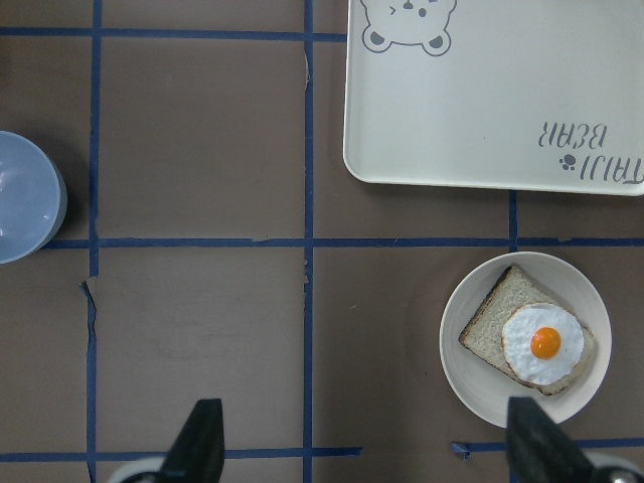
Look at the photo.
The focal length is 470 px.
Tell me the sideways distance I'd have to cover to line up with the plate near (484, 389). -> Right by 16.7cm.
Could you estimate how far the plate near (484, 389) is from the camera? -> 53.1cm.
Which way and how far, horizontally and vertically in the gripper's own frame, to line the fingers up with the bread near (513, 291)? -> Right by 19.7cm, down by 3.8cm.
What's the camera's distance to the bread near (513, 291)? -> 52.5cm.
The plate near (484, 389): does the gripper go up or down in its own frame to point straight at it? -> Down.
